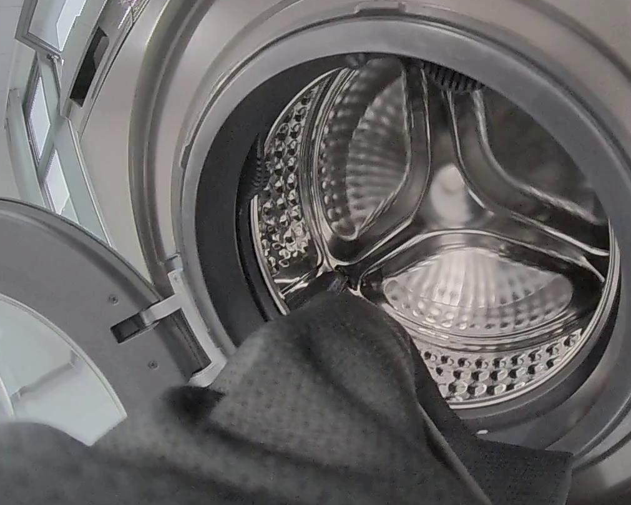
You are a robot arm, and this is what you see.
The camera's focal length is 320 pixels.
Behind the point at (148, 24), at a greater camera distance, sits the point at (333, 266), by 14.9 in.
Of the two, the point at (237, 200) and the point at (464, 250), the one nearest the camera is the point at (237, 200).
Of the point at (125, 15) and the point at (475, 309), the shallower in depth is the point at (125, 15).
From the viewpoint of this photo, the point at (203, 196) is 9.3 in away.
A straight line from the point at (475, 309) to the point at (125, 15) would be 21.0 in long.
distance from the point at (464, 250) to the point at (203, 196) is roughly 13.7 in
